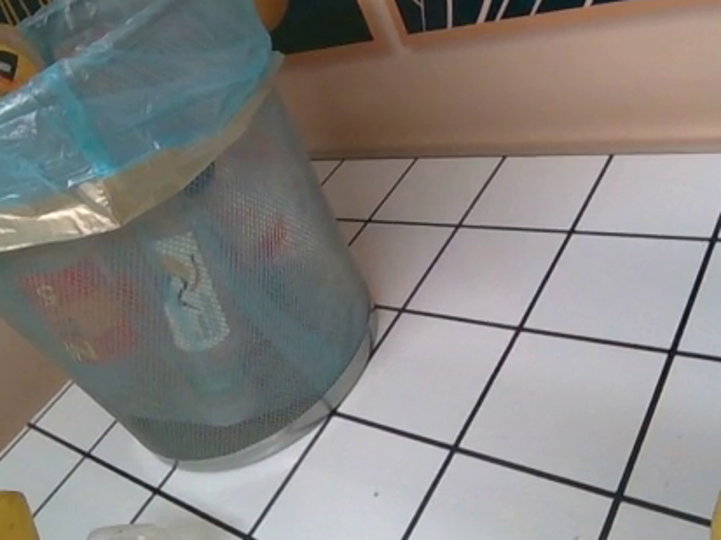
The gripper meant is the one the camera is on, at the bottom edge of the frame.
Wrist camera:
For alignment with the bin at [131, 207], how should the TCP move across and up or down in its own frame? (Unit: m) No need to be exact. 0.11 meters to the left, then 0.05 meters down.
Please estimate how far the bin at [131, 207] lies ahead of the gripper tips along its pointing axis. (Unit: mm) ~240 millimeters.
